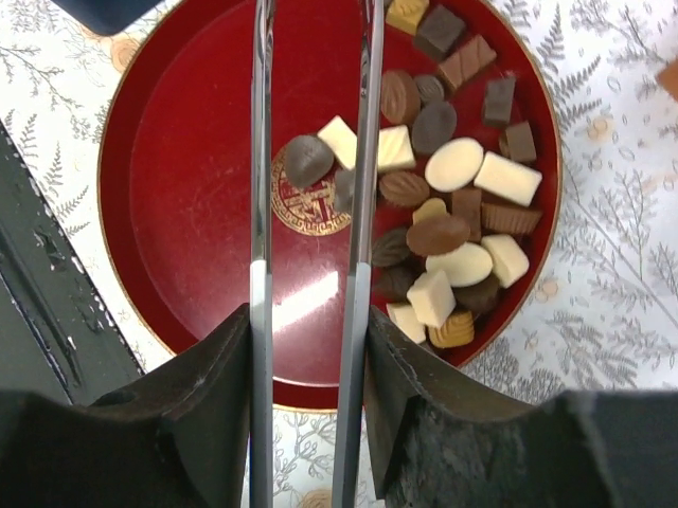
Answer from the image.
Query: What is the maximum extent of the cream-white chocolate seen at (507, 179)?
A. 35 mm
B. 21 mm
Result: A
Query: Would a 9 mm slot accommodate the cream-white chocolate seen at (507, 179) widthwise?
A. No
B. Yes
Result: A
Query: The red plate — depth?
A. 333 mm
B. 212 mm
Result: A
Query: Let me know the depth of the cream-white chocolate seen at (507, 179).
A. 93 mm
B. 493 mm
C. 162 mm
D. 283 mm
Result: D
